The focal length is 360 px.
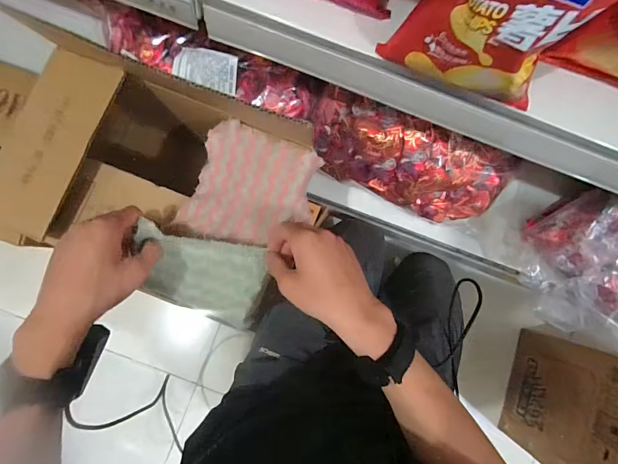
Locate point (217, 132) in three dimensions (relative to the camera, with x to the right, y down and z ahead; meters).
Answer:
(-0.115, -0.125, 0.448)

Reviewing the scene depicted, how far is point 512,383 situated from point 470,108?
74.2 centimetres

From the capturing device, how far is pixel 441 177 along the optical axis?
0.592 m

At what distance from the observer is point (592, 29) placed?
34.4cm

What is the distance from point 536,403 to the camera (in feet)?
2.516

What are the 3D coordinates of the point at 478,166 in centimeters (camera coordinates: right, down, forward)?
(28.2, -10.9, 59.2)

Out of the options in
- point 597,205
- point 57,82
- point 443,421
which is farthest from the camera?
point 597,205

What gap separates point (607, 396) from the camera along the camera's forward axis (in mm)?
616

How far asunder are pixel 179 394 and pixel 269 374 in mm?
430

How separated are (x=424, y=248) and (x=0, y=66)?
0.946 meters

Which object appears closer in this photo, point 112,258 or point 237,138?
point 112,258

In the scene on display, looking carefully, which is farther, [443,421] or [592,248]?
[592,248]

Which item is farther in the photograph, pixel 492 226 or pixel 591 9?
pixel 492 226

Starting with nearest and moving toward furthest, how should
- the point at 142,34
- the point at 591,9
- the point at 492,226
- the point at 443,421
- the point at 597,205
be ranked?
the point at 591,9, the point at 443,421, the point at 142,34, the point at 597,205, the point at 492,226

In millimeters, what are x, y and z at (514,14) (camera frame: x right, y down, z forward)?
(150, -159, 260)

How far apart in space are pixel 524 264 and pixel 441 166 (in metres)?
0.295

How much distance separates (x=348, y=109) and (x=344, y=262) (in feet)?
1.059

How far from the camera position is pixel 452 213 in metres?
0.664

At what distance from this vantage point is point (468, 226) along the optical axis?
72.2cm

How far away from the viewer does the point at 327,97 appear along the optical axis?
593mm

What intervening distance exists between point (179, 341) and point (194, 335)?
0.125 feet

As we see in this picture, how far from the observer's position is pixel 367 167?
2.005 feet

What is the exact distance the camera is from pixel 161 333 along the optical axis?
2.910 feet
